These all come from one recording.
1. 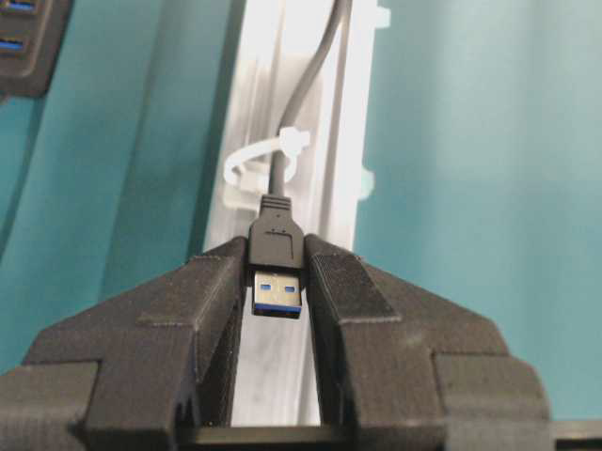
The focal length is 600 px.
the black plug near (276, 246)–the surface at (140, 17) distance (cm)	19
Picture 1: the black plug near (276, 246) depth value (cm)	16
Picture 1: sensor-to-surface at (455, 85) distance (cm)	30
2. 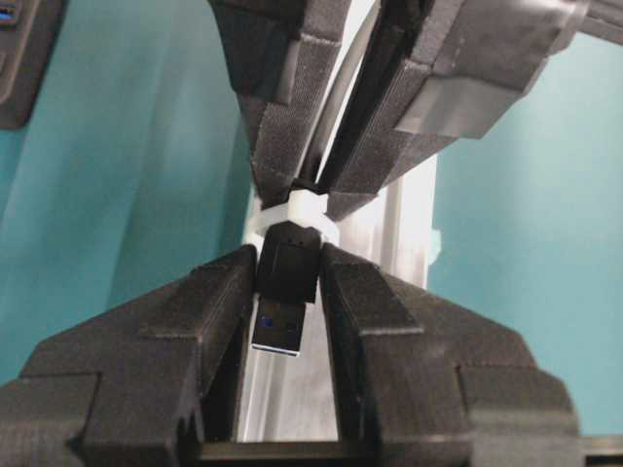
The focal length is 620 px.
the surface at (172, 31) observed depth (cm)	25
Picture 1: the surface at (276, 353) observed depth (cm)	23
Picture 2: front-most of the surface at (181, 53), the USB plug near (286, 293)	USB plug near (286, 293)
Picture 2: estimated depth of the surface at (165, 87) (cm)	24
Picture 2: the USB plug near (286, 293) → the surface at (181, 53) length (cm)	13
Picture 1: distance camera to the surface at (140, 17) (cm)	30
